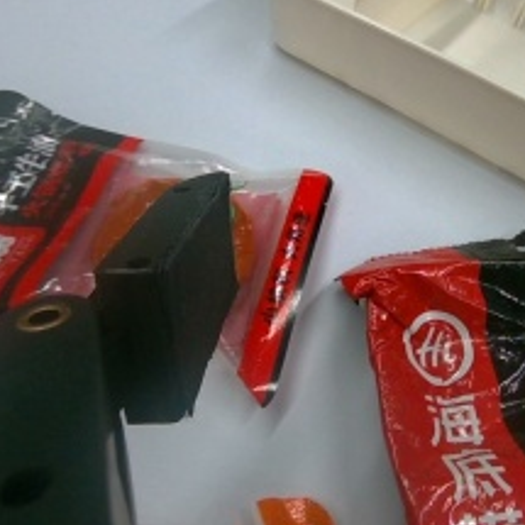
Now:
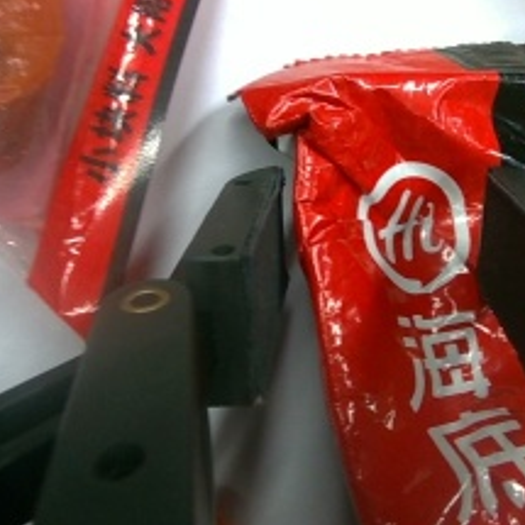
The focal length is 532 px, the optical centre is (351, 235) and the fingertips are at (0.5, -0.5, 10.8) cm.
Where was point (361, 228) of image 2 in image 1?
[404, 346]
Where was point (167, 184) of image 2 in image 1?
[302, 325]
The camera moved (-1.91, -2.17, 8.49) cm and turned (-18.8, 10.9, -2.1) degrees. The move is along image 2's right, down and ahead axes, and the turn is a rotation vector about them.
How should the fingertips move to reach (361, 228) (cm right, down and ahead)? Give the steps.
Match in image 1: (404, 346)
Lens distortion: small
Without the rotation = (404, 346) rotated by (18.8, -10.9, 2.1) degrees = (301, 169)
Parallax in x = 301 - 361 = -60 px
Pixels from centre = 301 - 351 = -50 px
Depth = (focal length * move right - pixels from centre * move ahead) / parallax = (532 * (-1.91) - (-50) * 8.49) / (-60) = (-1016.12 - (-424.5)) / (-60) = -591.62 / (-60) = 9.9 cm
Right of the camera = (x - centre x) * depth / focal length = (361 - 351) * 9.9 / 532 = 0.2 cm
Down from the camera = (y - centre y) * depth / focal length = (228 - 235) * 9.9 / 532 = -0.1 cm
From the fingertips = (right, down, depth) - fingertips = (0.2, -0.1, 9.9) - (0.5, -0.5, 10.8) = (-0.3, 0.4, -0.9) cm
Between the fingers? yes
